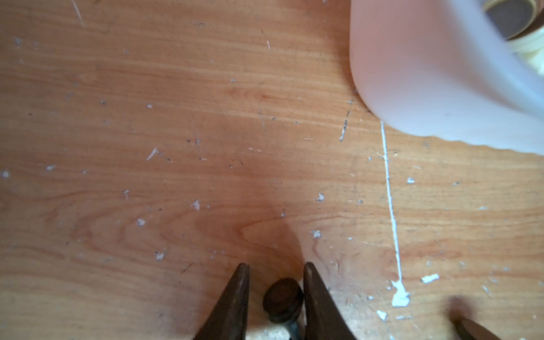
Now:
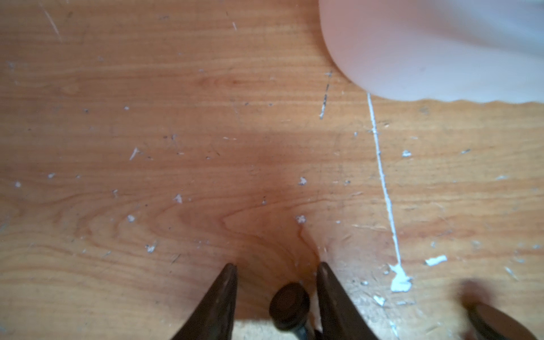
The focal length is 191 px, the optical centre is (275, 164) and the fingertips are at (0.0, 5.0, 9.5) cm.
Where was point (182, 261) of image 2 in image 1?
[193, 270]
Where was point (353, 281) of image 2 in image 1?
[360, 296]
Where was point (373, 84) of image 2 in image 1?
[394, 117]
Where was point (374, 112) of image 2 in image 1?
[386, 141]
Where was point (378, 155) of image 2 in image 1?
[388, 180]
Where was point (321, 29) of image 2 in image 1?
[349, 61]
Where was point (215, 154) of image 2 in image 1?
[238, 164]
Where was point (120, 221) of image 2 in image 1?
[128, 224]
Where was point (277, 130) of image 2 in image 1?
[300, 147]
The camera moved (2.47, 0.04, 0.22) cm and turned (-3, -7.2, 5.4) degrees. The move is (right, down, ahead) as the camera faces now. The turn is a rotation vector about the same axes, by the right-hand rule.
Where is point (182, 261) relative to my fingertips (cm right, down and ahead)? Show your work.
Match in image 1: (193, 270)
Lens distortion: small
Without the rotation = (193, 270) rotated by (3, 7.2, -5.4) degrees = (231, 259)
Disparity in x = 231 - 182 = 49 px
Pixels from centre = 231 - 275 = -44 px
Depth = (focal length * move right - pixels from centre * move ahead) / disparity = (191 * 2.47 - (-44) * 0.22) / 49 = (471.77 - (-9.68)) / 49 = 481.45 / 49 = 9.8 cm
Right of the camera: about -4.8 cm
Down from the camera: about 4.7 cm
Offset = (right, down, depth) - fingertips = (-4.8, 4.7, 9.8) - (0.0, 5.0, 9.5) = (-4.8, -0.3, 0.3) cm
Between the fingers? maybe
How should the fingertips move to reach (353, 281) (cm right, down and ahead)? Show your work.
Match in image 1: (360, 296)
Lens distortion: small
Without the rotation = (360, 296) rotated by (3, 7.2, -5.4) degrees = (399, 280)
Disparity in x = 399 - 353 = 46 px
Pixels from centre = 399 - 275 = 124 px
Depth = (focal length * move right - pixels from centre * move ahead) / disparity = (191 * 2.47 - 124 * 0.22) / 46 = (471.77 - 27.28) / 46 = 444.49 / 46 = 9.7 cm
Right of the camera: about 4.0 cm
Down from the camera: about 5.6 cm
Offset = (right, down, depth) - fingertips = (4.0, 5.6, 9.7) - (0.0, 5.0, 9.5) = (4.0, 0.6, 0.2) cm
Between the fingers? maybe
